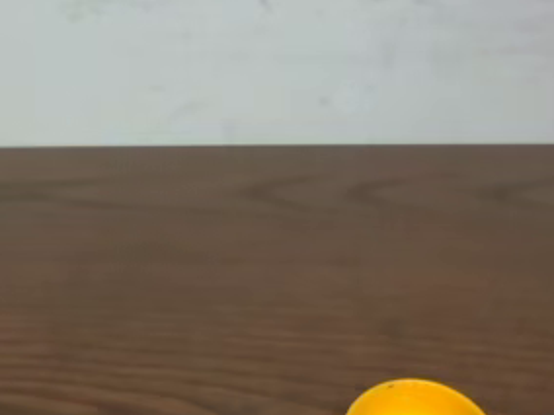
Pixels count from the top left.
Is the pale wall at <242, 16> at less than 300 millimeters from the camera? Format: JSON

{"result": false}

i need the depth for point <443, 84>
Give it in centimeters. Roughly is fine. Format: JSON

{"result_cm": 59}

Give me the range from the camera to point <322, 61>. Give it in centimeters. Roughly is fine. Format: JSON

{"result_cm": 58}

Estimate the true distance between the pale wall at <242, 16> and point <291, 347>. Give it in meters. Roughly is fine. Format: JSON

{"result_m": 0.32}

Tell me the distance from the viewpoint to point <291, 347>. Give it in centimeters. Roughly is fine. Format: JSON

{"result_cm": 36}

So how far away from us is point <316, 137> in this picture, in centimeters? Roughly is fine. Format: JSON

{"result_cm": 61}

